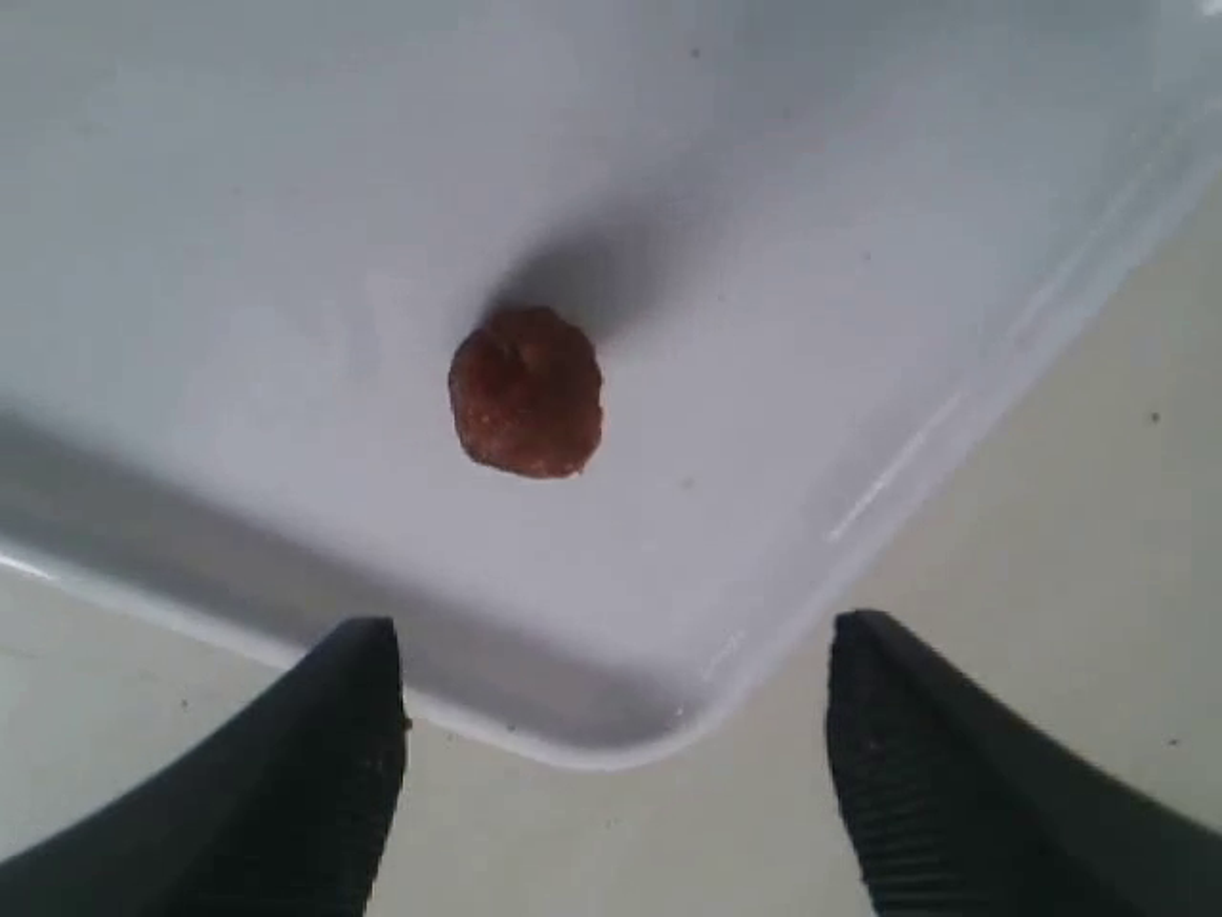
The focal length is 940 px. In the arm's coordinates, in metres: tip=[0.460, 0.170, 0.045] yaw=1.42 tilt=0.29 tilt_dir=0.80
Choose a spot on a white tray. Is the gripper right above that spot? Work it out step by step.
White tray: at (825, 220)
Going straight down, the gripper lands at: (536, 446)
Gap right in the picture ≈ 0.051 m
Gap up in the picture ≈ 0.039 m
Picture right, in the arm's axes = (cos(yaw), sin(yaw)) = (cos(1.42), sin(1.42)) = (0.150, 0.989)
Picture up, in the arm's axes = (-sin(yaw), cos(yaw)) = (-0.989, 0.150)
Move = gap right · picture right + gap up · picture up = 0.051 · (0.150, 0.989) + 0.039 · (-0.989, 0.150) = (-0.031, 0.056) m
New position = tip + move = (0.460, 0.170) + (-0.031, 0.056) = (0.429, 0.226) m
Distance to move = √((-0.031)² + 0.056²) = 0.064 m
Lined up (within 0.02 m)? 0.064 ≥ 0.02, so no
